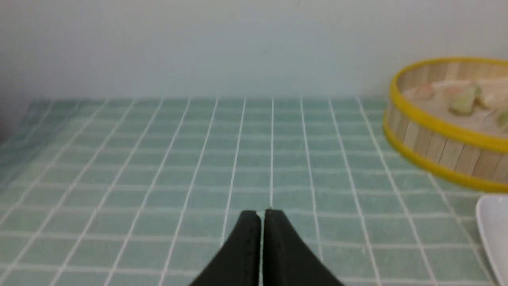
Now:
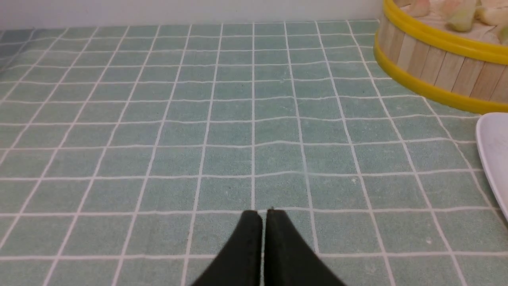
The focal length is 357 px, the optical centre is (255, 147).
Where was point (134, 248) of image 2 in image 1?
out of view
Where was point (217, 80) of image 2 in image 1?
[239, 151]
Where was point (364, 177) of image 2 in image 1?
[373, 250]
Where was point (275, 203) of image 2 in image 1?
hidden
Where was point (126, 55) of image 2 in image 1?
[159, 126]
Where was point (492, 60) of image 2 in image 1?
[489, 145]
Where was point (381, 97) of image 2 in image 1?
[390, 172]
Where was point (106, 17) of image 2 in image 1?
[143, 91]
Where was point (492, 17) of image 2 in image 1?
[491, 103]
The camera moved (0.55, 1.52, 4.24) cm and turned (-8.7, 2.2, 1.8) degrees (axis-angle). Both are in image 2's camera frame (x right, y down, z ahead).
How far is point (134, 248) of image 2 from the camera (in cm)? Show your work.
Match in image 1: out of view, so can't triangulate
Depth ≈ 26.6 cm
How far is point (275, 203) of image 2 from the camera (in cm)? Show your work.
Match in image 1: hidden, so can't triangulate
Depth ≈ 29.5 cm
